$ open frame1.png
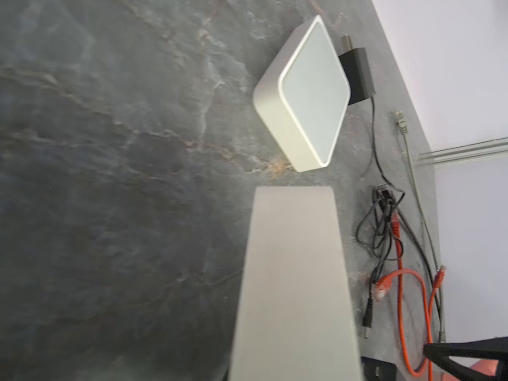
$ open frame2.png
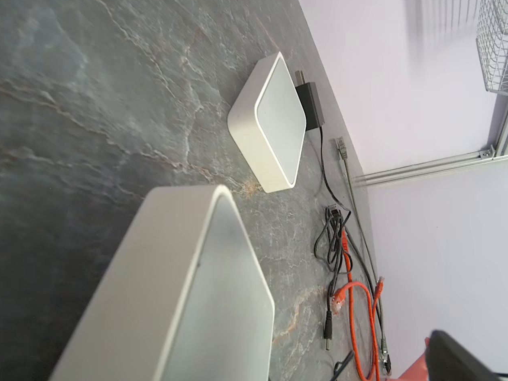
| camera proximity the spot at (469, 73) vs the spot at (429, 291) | The spot at (469, 73) |
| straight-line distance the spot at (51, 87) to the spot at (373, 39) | 0.56 m |
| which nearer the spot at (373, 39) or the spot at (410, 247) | The spot at (373, 39) |
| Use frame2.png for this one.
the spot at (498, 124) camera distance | 0.66 m |
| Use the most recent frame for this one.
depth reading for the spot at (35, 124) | 0.09 m |
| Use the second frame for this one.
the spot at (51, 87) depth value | 0.10 m |
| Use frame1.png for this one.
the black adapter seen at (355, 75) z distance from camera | 0.27 m |
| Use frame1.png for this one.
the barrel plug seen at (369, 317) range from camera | 0.26 m |
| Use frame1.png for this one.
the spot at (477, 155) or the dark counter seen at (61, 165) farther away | The spot at (477, 155) |
